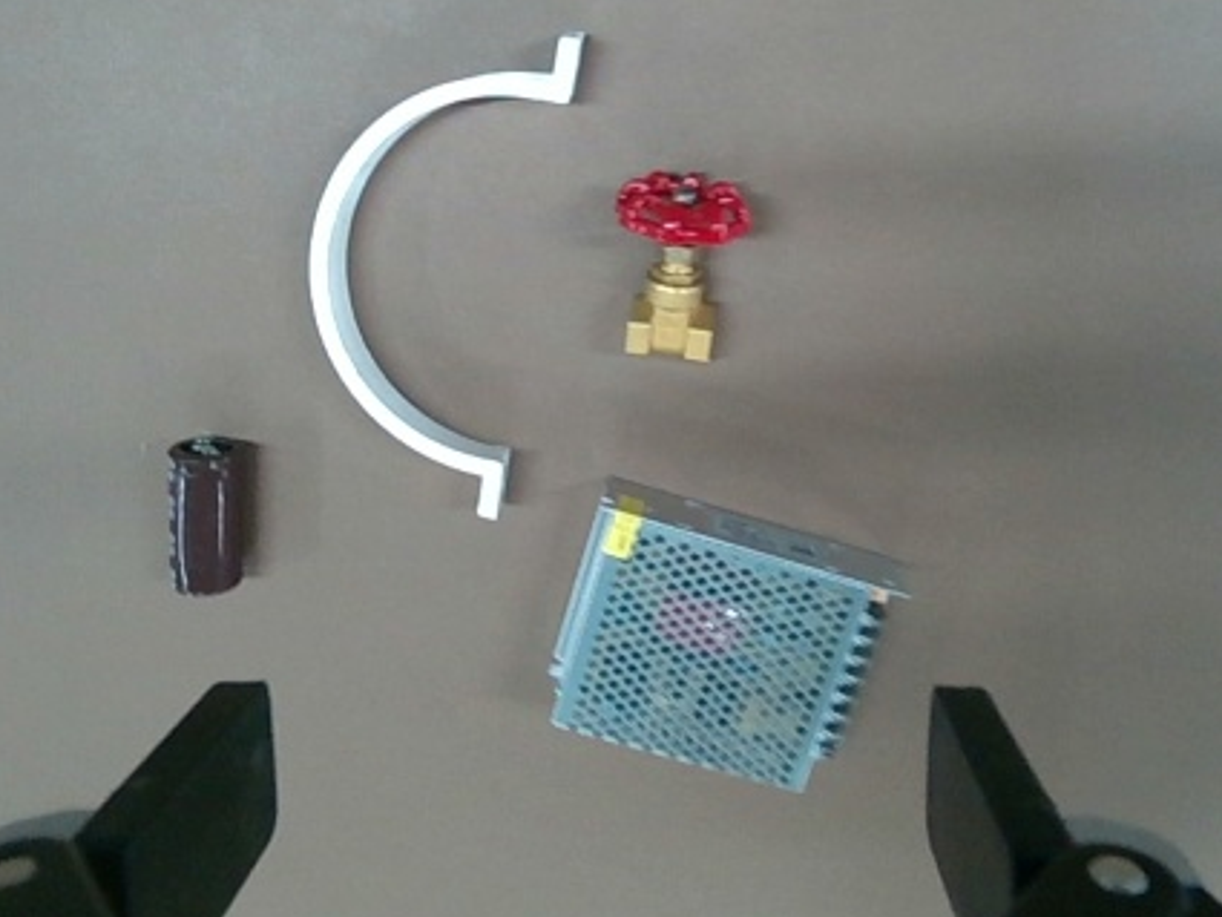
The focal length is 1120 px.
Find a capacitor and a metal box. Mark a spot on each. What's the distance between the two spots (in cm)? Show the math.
Capacitor: pixel (211, 515), depth ≈ 46.5 cm
Metal box: pixel (720, 639), depth ≈ 45.9 cm
Gap across the image ≈ 21.8 cm
Depth gap = 46.5 − 45.9 = 0.6 cm
Straight-line distance = √(gap across the image² + depth gap²) = √(21.8² + 0.6²) = 21.8 cm
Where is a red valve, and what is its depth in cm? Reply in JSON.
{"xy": [680, 254], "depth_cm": 43.5}
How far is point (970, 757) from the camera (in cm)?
12.9
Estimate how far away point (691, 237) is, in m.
0.413
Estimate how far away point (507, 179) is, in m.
0.457
